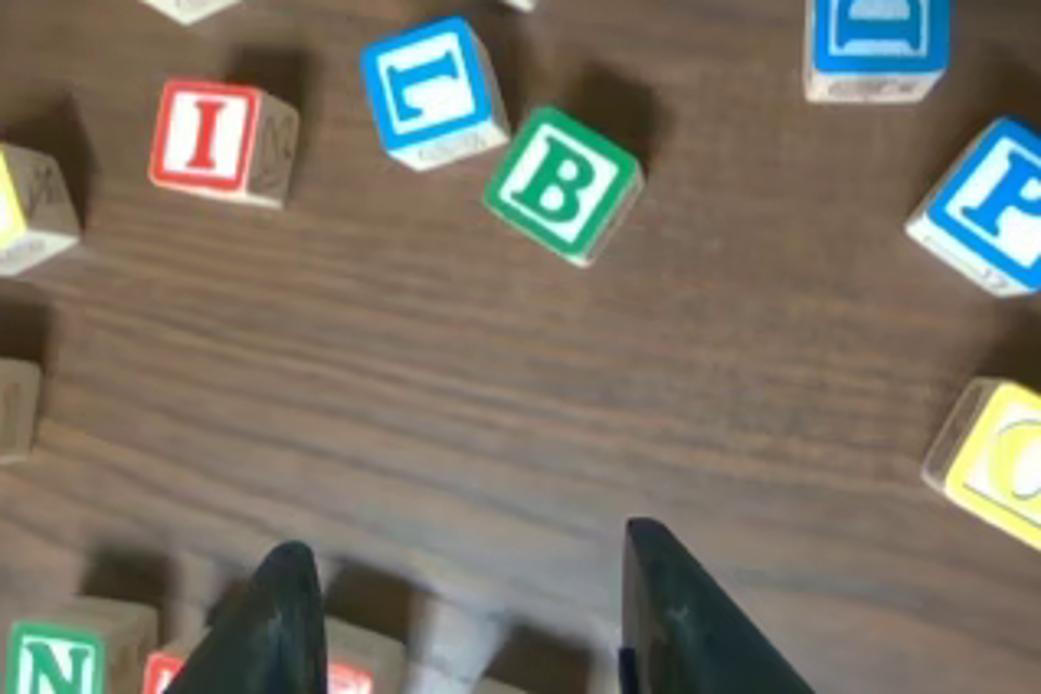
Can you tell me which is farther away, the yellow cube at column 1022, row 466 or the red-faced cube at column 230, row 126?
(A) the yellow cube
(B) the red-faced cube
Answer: B
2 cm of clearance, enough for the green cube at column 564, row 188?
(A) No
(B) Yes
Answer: A
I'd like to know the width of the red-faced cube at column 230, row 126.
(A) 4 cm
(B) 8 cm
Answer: A
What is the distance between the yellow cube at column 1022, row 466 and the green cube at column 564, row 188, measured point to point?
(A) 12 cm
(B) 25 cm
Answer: A
